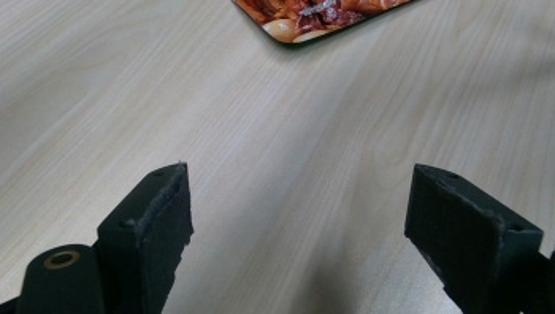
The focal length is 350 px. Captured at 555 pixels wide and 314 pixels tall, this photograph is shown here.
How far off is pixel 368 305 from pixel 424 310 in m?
0.020

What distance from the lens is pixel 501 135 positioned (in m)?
0.167

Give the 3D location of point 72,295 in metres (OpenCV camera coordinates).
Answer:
(-0.033, 0.022, 0.053)

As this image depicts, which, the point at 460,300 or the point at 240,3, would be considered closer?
the point at 460,300

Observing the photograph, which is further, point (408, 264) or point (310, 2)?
point (310, 2)

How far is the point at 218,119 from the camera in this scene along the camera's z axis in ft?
0.572

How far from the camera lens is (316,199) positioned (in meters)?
0.151

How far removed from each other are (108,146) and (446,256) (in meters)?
0.153

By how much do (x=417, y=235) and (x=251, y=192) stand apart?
76 millimetres

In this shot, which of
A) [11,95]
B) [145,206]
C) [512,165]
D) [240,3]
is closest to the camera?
[145,206]

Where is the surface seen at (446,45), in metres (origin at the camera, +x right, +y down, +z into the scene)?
(0.096, -0.064, 0.199)

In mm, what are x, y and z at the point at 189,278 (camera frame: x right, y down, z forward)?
(-35, 48, 134)

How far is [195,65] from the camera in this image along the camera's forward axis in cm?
19.5

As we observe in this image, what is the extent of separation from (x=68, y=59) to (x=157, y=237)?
0.177m

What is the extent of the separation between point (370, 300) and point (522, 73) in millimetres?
150

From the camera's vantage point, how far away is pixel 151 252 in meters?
0.069

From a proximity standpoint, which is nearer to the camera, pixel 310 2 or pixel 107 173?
pixel 107 173

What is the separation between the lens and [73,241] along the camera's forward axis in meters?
0.142

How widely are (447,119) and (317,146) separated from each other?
6.7 centimetres

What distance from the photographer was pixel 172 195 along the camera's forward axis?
0.083 meters

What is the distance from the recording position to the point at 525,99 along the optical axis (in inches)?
7.01

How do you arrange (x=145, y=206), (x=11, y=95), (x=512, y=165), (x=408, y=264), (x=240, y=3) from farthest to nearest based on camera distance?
(x=240, y=3), (x=11, y=95), (x=512, y=165), (x=408, y=264), (x=145, y=206)

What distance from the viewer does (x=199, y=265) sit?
0.137 metres
